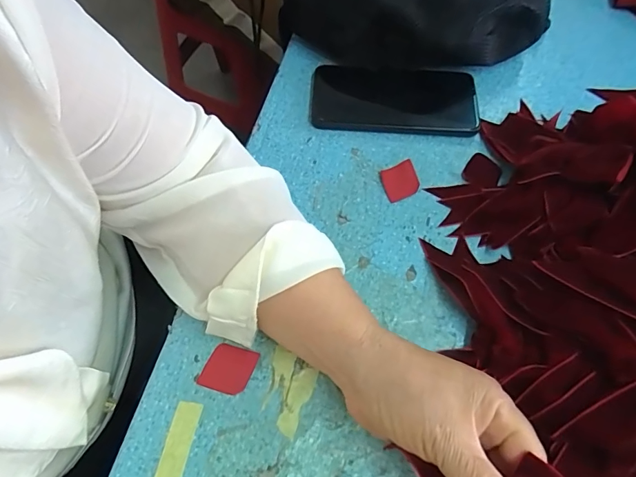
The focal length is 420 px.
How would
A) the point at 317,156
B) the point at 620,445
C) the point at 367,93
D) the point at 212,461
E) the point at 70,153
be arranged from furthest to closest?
the point at 367,93 → the point at 317,156 → the point at 212,461 → the point at 620,445 → the point at 70,153

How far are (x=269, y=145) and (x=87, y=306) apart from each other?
21.2 cm

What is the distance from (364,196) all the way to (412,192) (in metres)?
0.045

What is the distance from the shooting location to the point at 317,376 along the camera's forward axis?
31.7 cm

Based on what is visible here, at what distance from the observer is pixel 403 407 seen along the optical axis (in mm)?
231

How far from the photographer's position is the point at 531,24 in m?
0.408

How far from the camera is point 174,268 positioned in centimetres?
32.5

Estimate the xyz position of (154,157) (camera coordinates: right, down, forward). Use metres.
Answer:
(-0.103, -0.051, 0.266)

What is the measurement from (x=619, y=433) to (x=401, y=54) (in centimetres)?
35.1

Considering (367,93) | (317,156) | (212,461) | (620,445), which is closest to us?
(620,445)

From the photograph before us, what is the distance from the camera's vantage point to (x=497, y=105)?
0.427 meters

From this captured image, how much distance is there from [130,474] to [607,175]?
39.8 centimetres

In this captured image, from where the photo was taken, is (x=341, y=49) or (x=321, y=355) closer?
(x=321, y=355)

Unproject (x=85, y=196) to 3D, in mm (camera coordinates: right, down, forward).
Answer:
(-141, -26, 256)

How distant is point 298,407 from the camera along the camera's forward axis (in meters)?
0.306

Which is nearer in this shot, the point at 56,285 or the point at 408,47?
the point at 56,285

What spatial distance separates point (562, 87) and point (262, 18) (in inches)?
18.71

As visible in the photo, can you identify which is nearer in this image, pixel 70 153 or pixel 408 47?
pixel 70 153

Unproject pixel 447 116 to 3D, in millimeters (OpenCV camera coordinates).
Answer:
(143, -134, 465)

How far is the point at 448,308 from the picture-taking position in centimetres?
34.0

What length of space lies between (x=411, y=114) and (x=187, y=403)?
37.0 cm

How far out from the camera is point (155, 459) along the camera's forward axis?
0.949 feet

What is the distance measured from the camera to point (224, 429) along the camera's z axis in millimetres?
298
